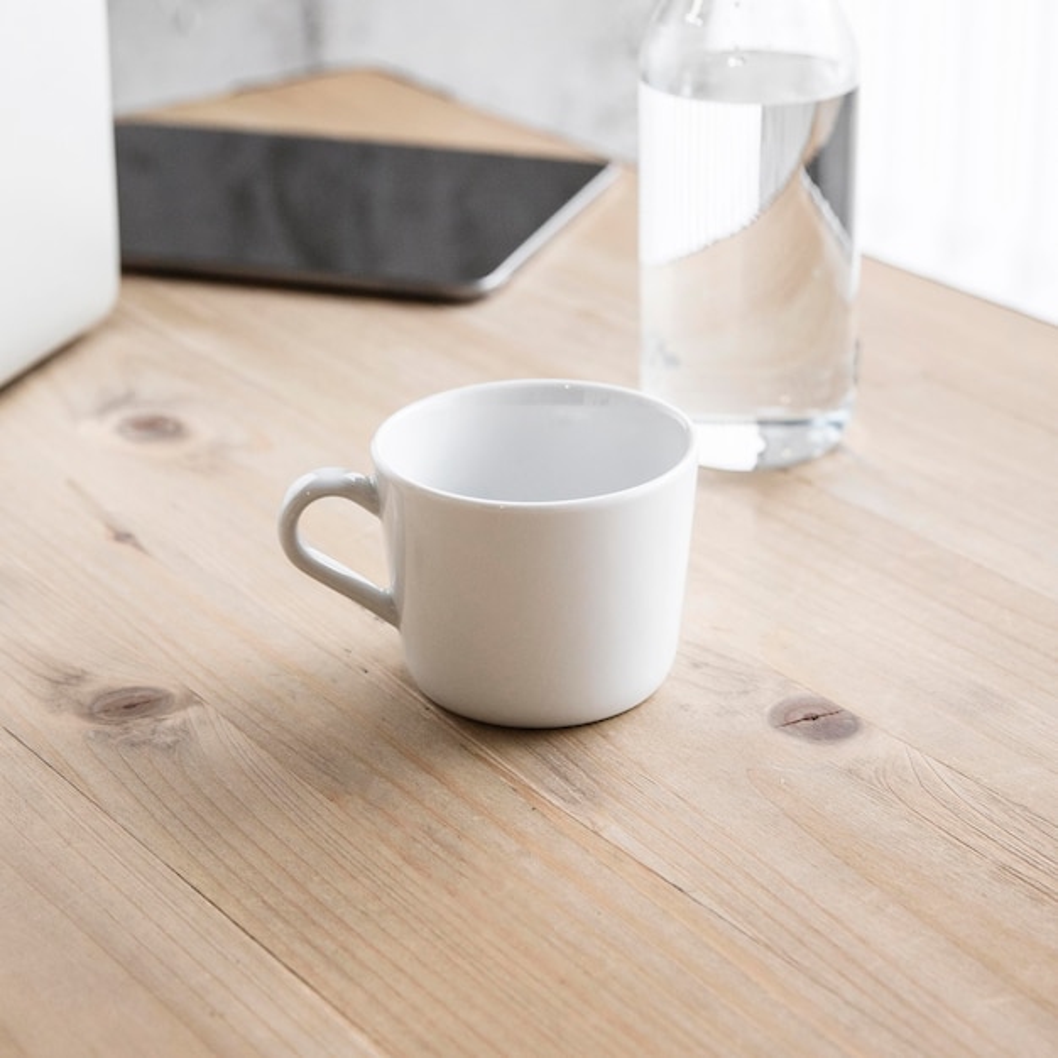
The estimated width of the white ceramic mug at pixel column 523, row 546 is 10 cm.
The depth of the mug rim at pixel column 536, row 384 is 68 cm.
Along its longest axis, the water inside bottle at pixel column 749, row 256 measures 13 cm.
Going by longest dimension, the larger of the mug rim at pixel column 536, row 384 and the mug handle at pixel column 321, row 560 is the mug rim.
For the water inside bottle at pixel column 749, row 256, the width is 7 cm.
distance from the white ceramic mug at pixel column 523, row 546 to the mug rim at pixel column 536, row 384 is roughly 8 cm
